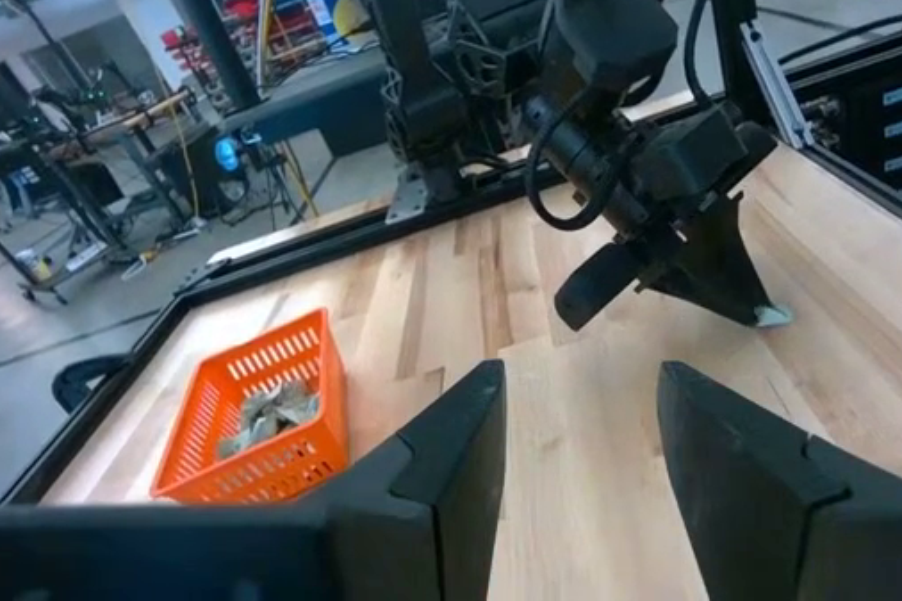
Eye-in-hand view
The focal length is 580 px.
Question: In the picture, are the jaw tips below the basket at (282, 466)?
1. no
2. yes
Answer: 1

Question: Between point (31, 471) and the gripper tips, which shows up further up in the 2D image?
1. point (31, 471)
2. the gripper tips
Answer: 2

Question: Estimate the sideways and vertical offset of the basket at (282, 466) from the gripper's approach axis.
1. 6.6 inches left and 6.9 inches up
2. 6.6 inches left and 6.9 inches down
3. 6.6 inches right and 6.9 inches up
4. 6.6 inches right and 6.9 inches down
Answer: 2

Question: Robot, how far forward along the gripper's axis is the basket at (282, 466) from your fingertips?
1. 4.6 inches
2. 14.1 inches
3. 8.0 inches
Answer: 3

